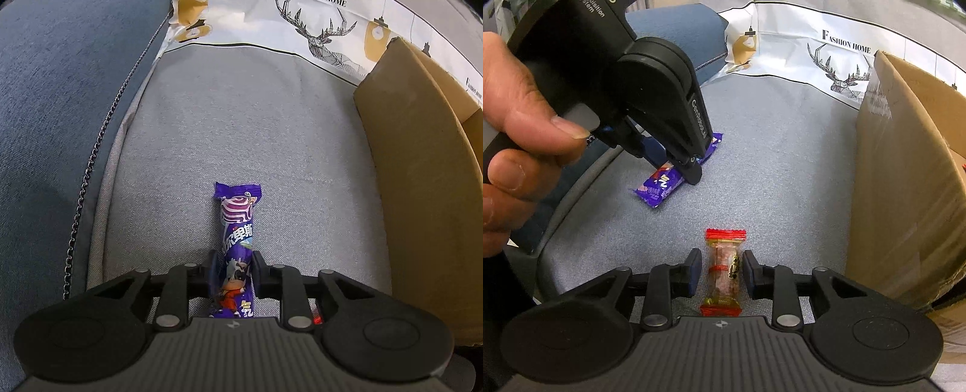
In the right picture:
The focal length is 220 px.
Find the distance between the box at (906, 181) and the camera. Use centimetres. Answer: Roughly 9.9 cm.
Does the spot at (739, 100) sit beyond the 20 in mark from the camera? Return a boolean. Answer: false
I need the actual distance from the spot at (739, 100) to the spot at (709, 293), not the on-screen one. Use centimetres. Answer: I get 30.1 cm.
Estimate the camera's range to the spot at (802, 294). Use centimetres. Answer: Depth: 8.7 cm.
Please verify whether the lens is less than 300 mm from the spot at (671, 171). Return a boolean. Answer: true
